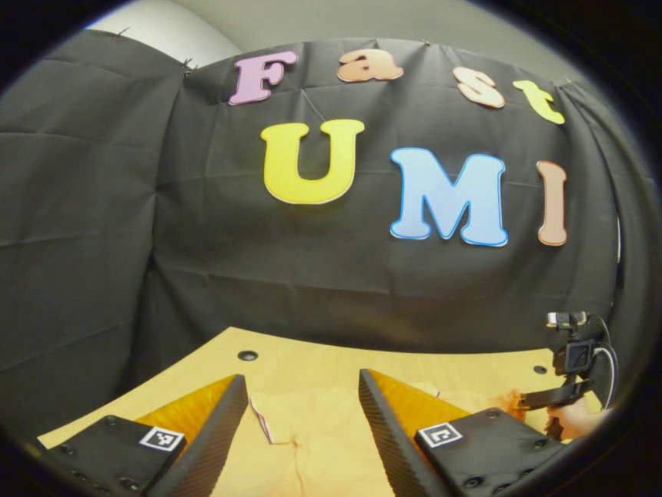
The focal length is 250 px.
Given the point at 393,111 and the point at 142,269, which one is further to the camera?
the point at 142,269

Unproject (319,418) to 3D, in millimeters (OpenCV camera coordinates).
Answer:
(-10, 370, 371)

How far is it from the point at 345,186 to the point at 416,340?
1.969ft

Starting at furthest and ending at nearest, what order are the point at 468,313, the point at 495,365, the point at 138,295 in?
1. the point at 138,295
2. the point at 468,313
3. the point at 495,365

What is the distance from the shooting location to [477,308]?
672 mm

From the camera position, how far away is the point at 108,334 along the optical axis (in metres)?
0.609

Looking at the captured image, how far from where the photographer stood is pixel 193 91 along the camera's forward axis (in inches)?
34.18

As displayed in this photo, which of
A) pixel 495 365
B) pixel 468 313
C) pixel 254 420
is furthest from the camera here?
pixel 468 313

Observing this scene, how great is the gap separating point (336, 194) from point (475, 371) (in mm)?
734

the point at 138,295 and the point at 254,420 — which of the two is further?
the point at 138,295

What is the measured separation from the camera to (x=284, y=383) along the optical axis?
0.486m

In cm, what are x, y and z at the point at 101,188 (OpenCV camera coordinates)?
(-86.7, -29.5, 61.5)

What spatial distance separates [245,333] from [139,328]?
0.563m

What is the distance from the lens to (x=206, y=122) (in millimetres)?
849

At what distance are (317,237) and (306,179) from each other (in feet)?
0.723

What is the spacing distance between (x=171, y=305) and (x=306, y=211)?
73.7 centimetres

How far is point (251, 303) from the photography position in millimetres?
808

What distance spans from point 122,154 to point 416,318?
1.341 metres

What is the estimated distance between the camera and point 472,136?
2.181ft

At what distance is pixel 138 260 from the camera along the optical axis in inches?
31.95

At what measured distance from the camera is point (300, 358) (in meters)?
0.612

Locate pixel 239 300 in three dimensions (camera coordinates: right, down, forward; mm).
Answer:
(-326, 208, 815)

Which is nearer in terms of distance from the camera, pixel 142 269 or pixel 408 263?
pixel 408 263
